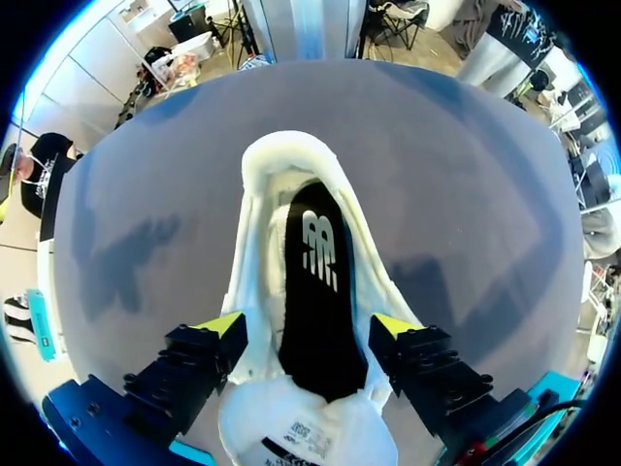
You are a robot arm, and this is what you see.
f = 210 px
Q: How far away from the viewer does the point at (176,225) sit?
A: 8.2 inches
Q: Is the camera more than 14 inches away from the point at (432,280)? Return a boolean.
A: False
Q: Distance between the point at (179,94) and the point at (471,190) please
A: 18.6 inches
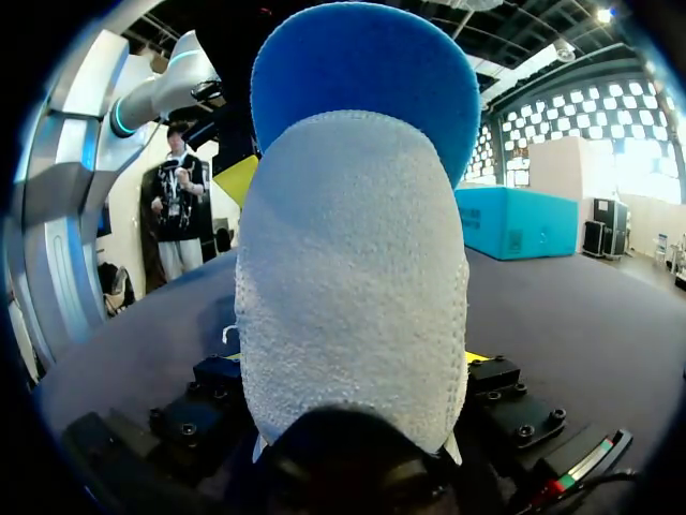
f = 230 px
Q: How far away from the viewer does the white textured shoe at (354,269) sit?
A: 1.9 inches
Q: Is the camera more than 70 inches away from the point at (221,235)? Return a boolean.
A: True
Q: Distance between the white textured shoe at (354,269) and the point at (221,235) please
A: 140.8 inches
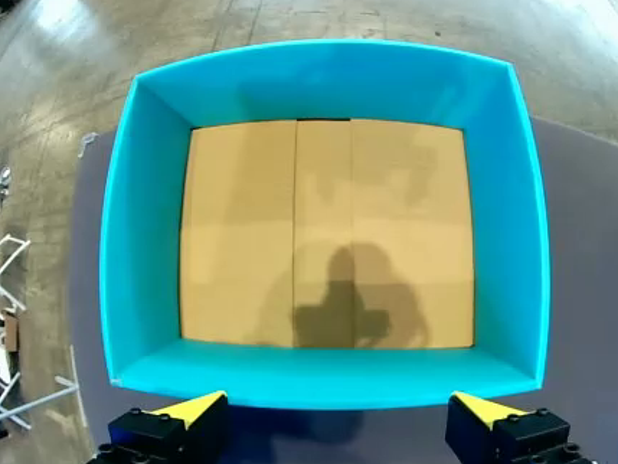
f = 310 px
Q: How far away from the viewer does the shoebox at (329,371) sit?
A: 9.8 inches
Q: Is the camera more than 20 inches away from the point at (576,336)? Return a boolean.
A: False
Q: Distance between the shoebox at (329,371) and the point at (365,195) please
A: 7.7 inches
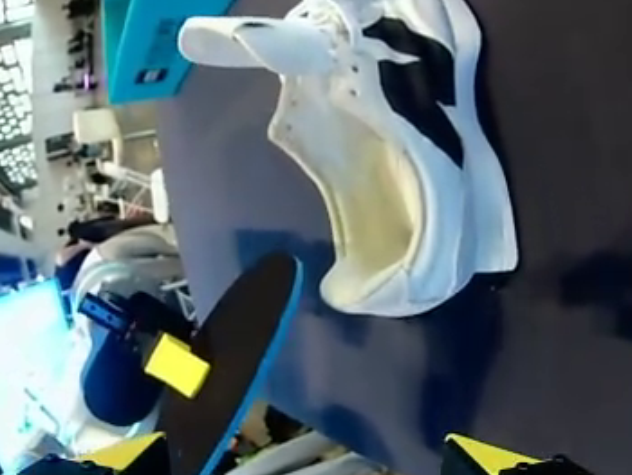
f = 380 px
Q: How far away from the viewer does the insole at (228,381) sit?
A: 6.8 inches
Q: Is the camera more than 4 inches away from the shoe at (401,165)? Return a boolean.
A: True
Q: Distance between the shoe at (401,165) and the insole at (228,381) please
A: 5.4 inches
